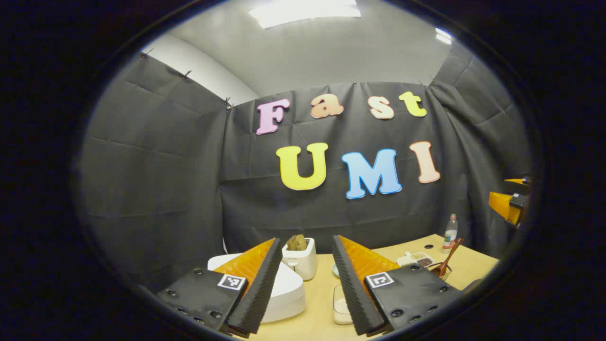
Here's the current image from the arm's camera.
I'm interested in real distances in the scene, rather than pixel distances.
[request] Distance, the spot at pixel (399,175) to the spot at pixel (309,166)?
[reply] The spot at pixel (399,175) and the spot at pixel (309,166) sit about 0.575 m from each other.
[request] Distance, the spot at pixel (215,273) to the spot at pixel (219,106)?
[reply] The spot at pixel (215,273) and the spot at pixel (219,106) sit about 1.683 m from each other.
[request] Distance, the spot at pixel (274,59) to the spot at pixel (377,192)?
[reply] The spot at pixel (274,59) and the spot at pixel (377,192) sit about 2.954 m from each other.
